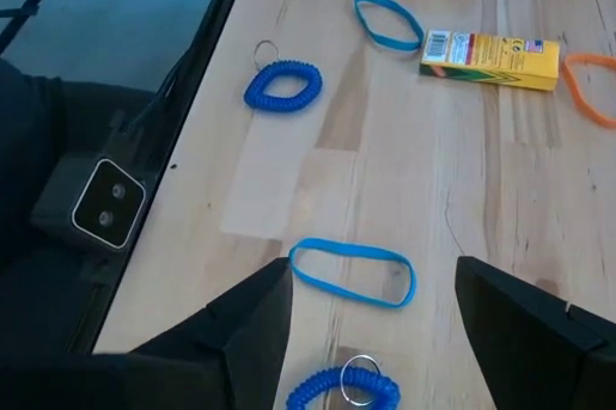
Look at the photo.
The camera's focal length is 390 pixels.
[request] If the end effector travels 100mm straight along where it's pointed, does it stop short of the blue coil seen at <282, 104>? Write 1 for yes and 0 for no.
[reply] 1
[request] Give the up/down error between the gripper's forward axis and the blue coil seen at <282, 104>, measured in the wrist camera view.
[reply] Up by 25mm.
[request] Identify whether the blue coil seen at <282, 104> is left or right of the gripper in the image.
[reply] Left.
